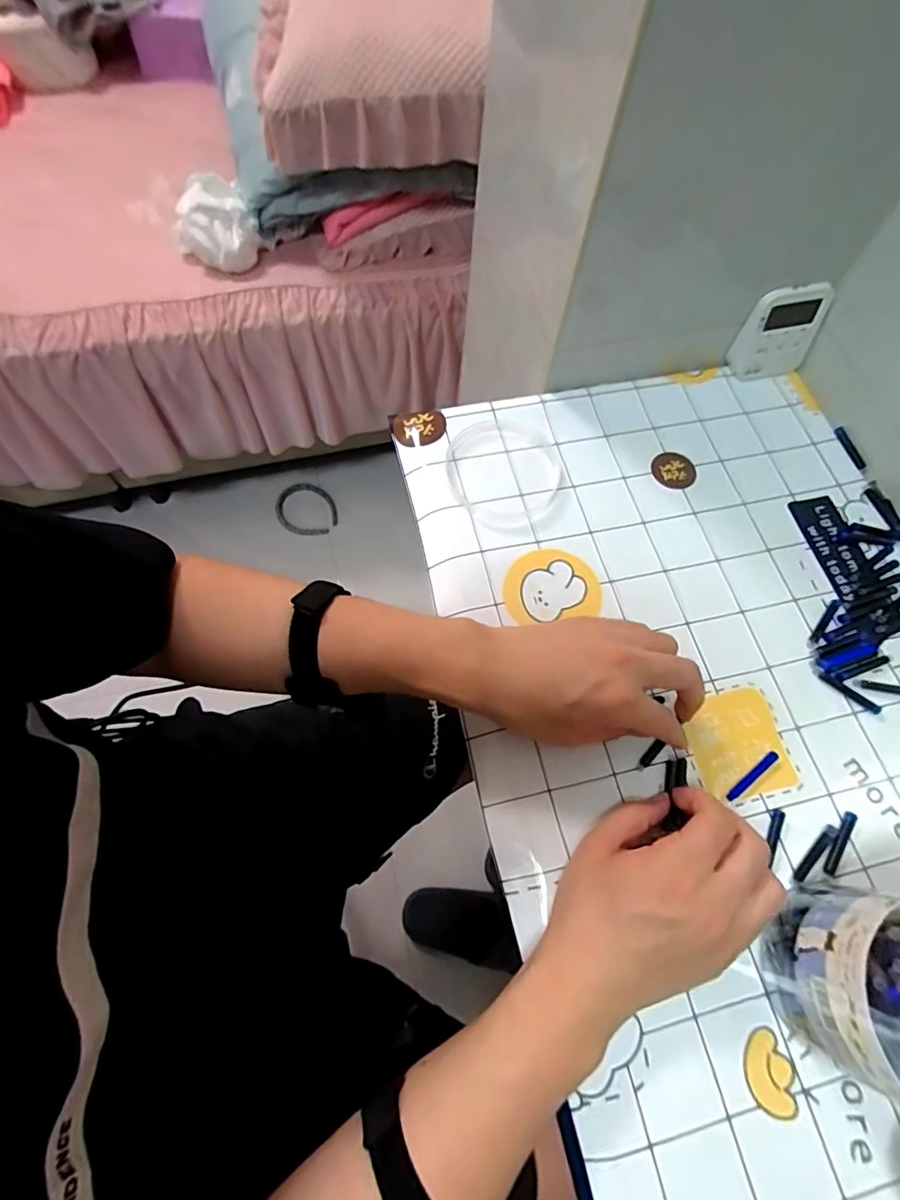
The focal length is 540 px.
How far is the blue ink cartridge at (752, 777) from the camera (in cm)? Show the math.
Edges: (727, 801), (777, 753)
True span ≈ 4.9 cm
Span in the image = √((777 - 727)² + (801 - 753)²) = 69 px
Distance from the camera = focal length × true span / span in the image = 540 × 4.9 / 69 = 38.3 cm
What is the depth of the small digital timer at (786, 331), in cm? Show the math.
Edges: (732, 374), (831, 286)
True span ≈ 12.8 cm
Span in the image = √((831 - 732)² + (374 - 286)²) = 132 px
Distance from the camera = focal length × true span / span in the image = 540 × 12.8 / 132 = 52.4 cm
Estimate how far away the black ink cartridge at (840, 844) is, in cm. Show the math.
Edges: (852, 812), (827, 876)
True span ≈ 4.7 cm
Span in the image = √((852 - 827)² + (876 - 812)²) = 69 px
Distance from the camera = focal length × true span / span in the image = 540 × 4.7 / 69 = 36.8 cm
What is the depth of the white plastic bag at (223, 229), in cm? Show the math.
Edges: (218, 175), (218, 272)
True span ≈ 15.8 cm
Span in the image = 272 - 175 = 97 px
Distance from the camera = focal length × true span / span in the image = 540 × 15.8 / 97 = 88.0 cm
